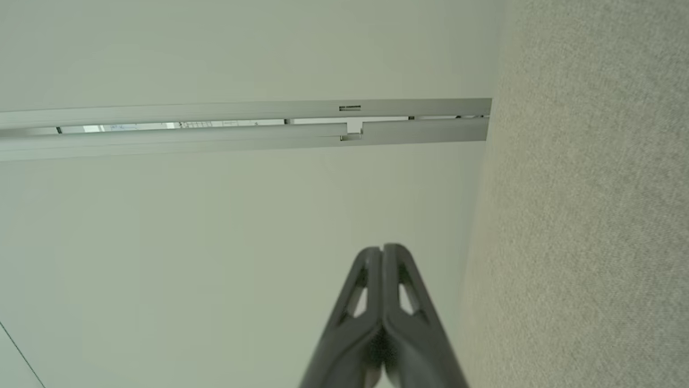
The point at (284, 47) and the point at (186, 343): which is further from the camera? the point at (186, 343)
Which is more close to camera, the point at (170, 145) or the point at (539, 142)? the point at (539, 142)
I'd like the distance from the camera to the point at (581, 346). 225 millimeters
